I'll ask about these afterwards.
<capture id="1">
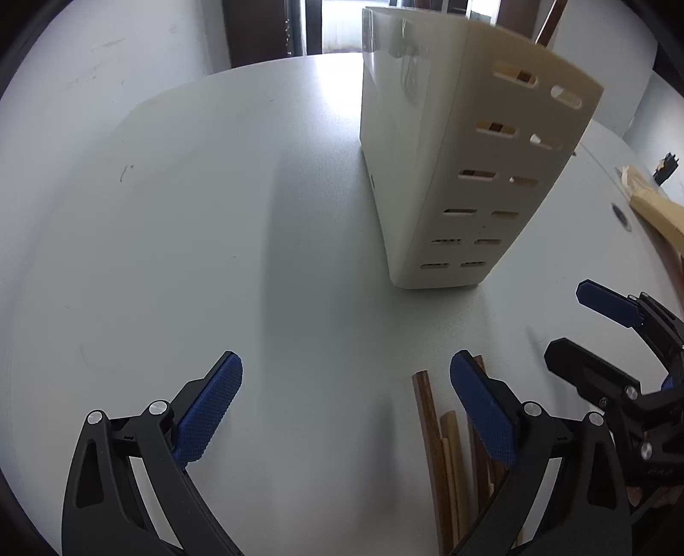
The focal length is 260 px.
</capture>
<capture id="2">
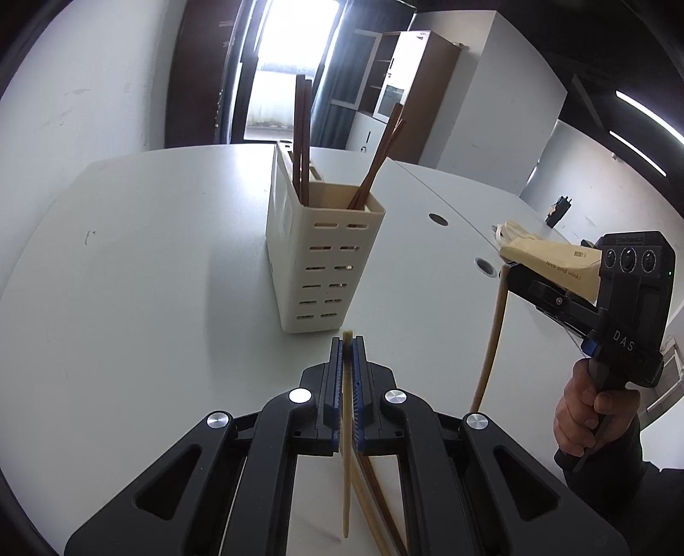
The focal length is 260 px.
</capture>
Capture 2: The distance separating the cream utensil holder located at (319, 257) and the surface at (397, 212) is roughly 412mm.
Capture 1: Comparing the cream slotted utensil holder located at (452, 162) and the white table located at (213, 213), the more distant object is the white table.
